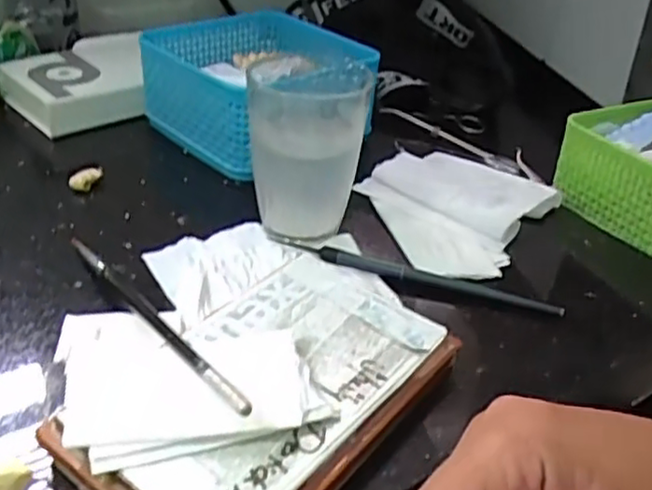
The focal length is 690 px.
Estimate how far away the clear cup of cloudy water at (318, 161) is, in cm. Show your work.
Edges: (303, 56), (303, 244)
True size parallel to the image plane ≈ 10.6 cm
Size in pixels = 244 − 56 = 188 px
Depth = focal length × true size / size in pixels = 690 × 10.6 / 188 = 38.9 cm
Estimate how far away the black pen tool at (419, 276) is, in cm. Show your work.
Edges: (277, 242), (565, 312)
True size parallel to the image plane ≈ 15.9 cm
Size in pixels = √((565 − 277)² + (312 − 242)²) = 296 px
Depth = focal length × true size / size in pixels = 690 × 15.9 / 296 = 37.1 cm
